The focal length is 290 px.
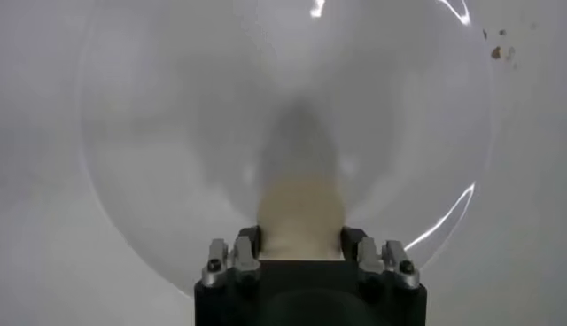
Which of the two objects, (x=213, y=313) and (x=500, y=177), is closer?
(x=213, y=313)

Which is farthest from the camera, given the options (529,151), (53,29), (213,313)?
(529,151)

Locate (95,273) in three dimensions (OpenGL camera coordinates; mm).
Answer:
(-159, -90, -238)

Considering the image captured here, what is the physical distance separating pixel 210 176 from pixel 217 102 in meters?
0.06

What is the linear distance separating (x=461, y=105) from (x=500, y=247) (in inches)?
5.30

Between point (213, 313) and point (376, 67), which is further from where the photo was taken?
point (376, 67)

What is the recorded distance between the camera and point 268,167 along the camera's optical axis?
0.791ft

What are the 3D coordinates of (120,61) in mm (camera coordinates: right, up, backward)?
(-125, 78, -217)

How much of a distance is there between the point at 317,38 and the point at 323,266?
0.18 m

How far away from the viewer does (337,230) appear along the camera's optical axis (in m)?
0.21

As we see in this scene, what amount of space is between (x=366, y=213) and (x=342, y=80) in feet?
0.38

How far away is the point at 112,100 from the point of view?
0.22 meters

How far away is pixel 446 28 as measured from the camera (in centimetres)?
23.4

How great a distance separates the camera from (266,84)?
0.778 ft

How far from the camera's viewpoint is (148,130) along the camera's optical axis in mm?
230

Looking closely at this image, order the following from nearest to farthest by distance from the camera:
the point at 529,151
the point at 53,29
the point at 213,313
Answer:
the point at 213,313
the point at 53,29
the point at 529,151

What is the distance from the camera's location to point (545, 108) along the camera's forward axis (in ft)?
0.84

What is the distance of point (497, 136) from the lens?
0.26 m

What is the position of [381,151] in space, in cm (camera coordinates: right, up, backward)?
(8.1, 1.1, -24.8)

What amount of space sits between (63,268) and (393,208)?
0.921ft

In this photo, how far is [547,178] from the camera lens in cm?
26.0

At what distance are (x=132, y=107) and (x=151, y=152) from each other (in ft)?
0.12
